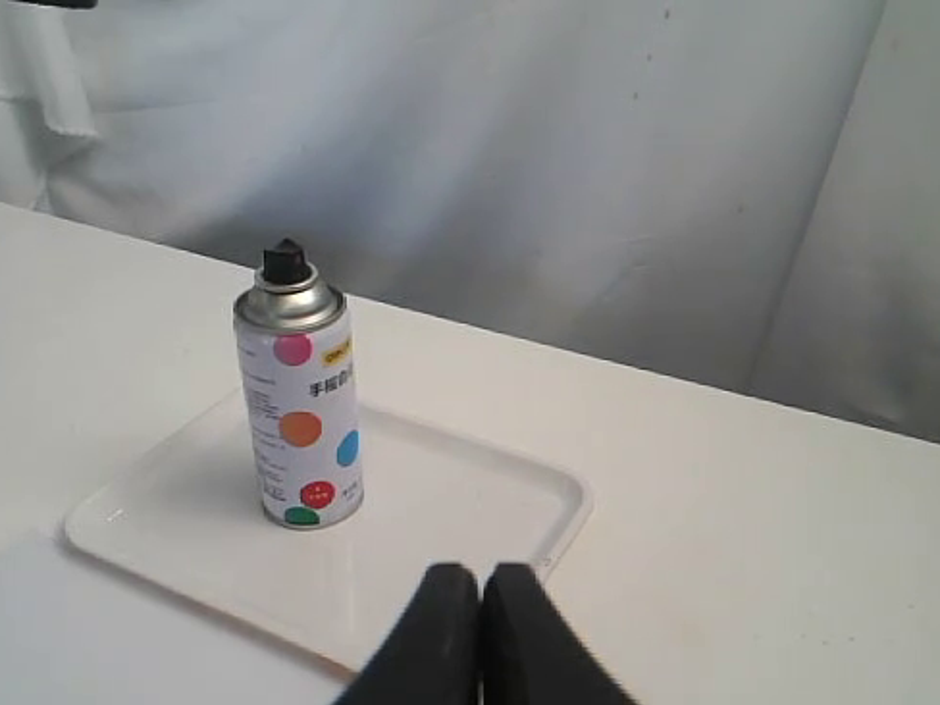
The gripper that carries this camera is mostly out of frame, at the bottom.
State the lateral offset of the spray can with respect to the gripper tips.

0.083 metres to the left.

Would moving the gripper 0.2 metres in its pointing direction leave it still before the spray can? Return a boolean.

True

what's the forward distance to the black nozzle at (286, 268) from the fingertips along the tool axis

Approx. 0.361 metres.

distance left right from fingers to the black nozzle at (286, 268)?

0.086 metres to the left.

